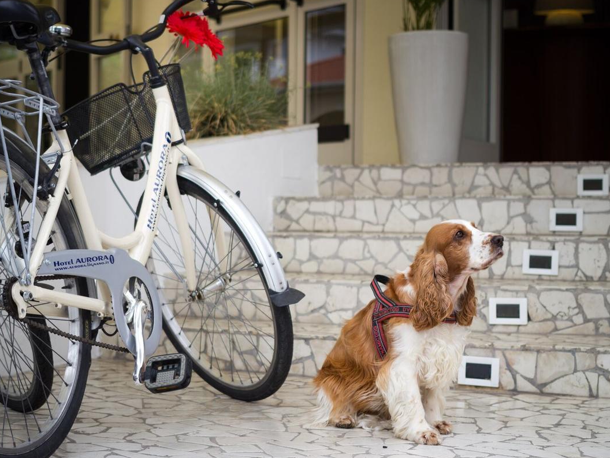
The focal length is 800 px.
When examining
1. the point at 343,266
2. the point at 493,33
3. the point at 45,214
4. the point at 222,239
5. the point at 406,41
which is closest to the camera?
the point at 45,214

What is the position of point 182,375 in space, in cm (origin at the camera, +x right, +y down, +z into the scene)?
(-35, 42, 227)

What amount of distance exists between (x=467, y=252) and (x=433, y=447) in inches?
21.9

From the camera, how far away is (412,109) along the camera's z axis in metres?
5.04

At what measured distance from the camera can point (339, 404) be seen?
243cm

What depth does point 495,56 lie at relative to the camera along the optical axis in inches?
242

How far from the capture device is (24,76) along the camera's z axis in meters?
7.59

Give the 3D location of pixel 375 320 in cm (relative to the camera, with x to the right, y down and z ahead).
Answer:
(21, 27, 232)

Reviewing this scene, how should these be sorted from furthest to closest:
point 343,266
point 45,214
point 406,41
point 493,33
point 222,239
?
point 493,33
point 406,41
point 343,266
point 222,239
point 45,214

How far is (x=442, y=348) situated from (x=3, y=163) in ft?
4.20

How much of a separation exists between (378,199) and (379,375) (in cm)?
197

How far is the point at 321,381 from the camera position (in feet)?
8.12

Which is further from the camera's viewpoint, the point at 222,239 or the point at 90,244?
the point at 222,239

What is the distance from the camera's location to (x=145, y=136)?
2.43 m

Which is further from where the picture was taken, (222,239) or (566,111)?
(566,111)

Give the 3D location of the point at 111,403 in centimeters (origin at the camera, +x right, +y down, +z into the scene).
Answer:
(-67, 60, 273)

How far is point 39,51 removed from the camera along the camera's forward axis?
2066 mm

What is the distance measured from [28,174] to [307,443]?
1.06 metres

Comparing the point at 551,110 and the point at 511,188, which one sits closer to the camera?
the point at 511,188

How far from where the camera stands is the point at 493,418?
2590 millimetres

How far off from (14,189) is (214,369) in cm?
120

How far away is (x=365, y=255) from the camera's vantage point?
3.80m

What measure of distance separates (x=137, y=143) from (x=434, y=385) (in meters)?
1.14
